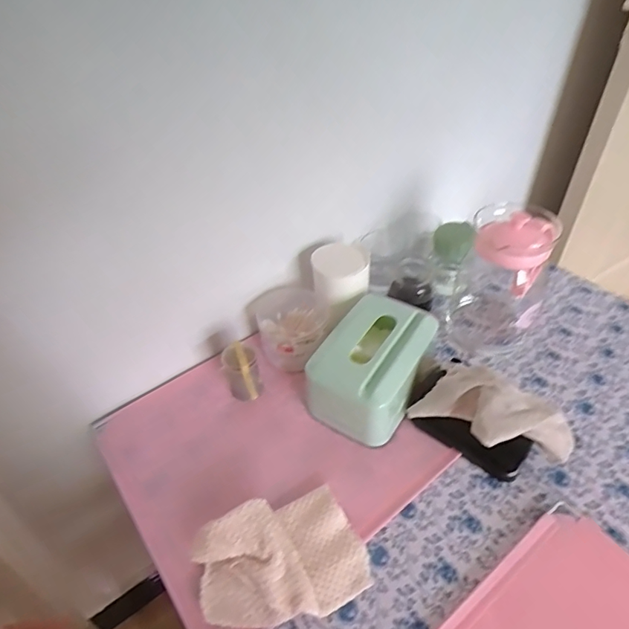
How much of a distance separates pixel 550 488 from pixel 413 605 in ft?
0.700

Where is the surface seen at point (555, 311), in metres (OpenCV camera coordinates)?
(0.399, -0.004, 0.741)

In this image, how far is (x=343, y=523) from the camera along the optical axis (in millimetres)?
486

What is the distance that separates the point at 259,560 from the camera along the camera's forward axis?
1.478ft

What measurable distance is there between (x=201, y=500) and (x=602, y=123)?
97.1 centimetres

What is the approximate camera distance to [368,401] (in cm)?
52.1

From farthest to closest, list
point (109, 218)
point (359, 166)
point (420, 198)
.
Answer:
point (420, 198) > point (359, 166) > point (109, 218)

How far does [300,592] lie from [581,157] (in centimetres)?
95.3

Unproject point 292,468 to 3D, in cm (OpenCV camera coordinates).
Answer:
(-2.7, 19.2, 55.5)

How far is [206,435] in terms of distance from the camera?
0.586 meters

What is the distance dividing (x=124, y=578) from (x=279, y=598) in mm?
609

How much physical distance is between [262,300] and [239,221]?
0.508 ft

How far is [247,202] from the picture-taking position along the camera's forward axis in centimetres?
55.9

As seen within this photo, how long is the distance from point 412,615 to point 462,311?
445 mm

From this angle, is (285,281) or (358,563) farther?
(285,281)

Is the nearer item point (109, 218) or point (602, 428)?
point (109, 218)

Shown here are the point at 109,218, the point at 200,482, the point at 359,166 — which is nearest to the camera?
the point at 109,218

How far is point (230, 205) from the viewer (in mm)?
539

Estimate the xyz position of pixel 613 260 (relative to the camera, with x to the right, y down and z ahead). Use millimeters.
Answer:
(869, -157, 1300)

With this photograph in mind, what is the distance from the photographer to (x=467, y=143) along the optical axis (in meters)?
0.801

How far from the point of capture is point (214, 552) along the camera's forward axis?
1.488 feet

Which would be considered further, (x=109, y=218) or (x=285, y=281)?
(x=285, y=281)

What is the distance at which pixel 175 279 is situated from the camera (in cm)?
60.1
